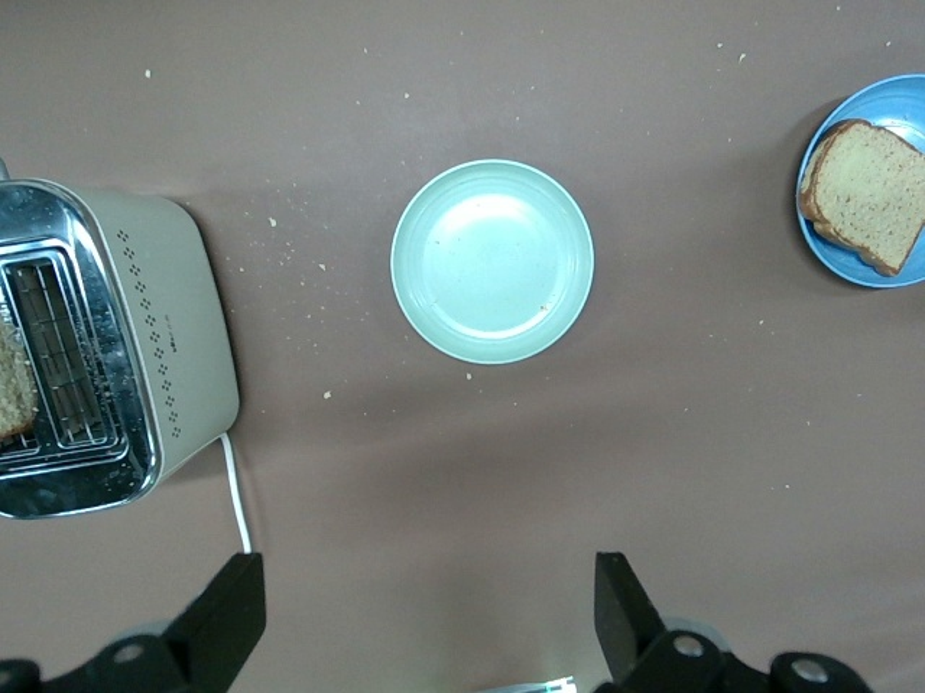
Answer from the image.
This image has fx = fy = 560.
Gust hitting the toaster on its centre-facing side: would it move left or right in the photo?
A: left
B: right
A
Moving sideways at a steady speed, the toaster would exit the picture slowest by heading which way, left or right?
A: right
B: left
A
